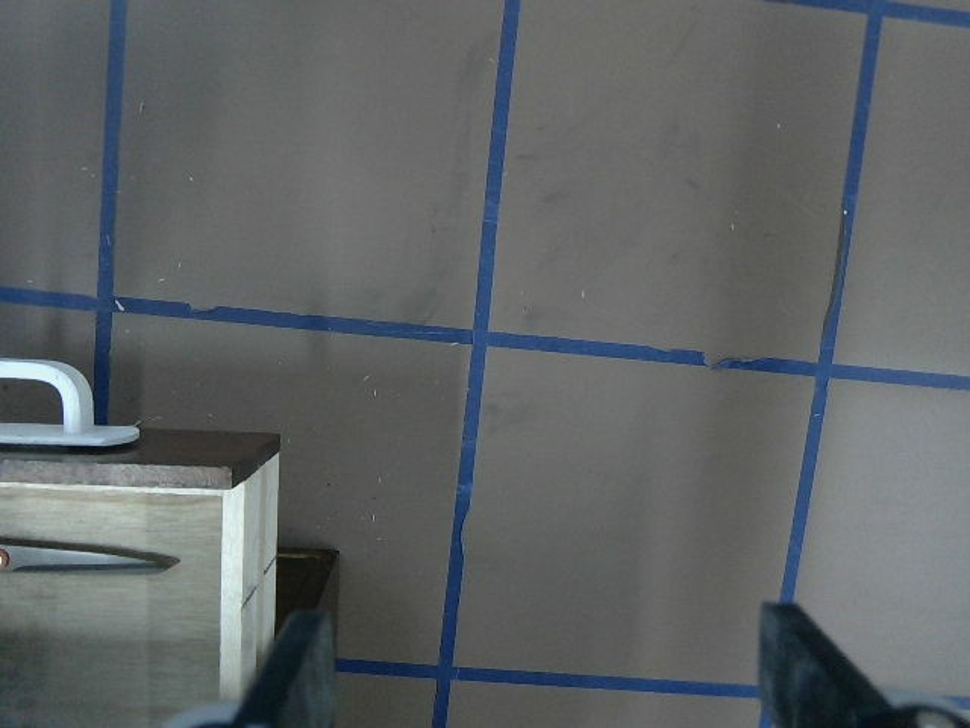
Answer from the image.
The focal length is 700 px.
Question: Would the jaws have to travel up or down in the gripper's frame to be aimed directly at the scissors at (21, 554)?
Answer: Move down.

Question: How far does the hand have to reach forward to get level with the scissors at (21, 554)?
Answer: 0.179 metres from the fingertips.

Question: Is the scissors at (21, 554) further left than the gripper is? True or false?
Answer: true

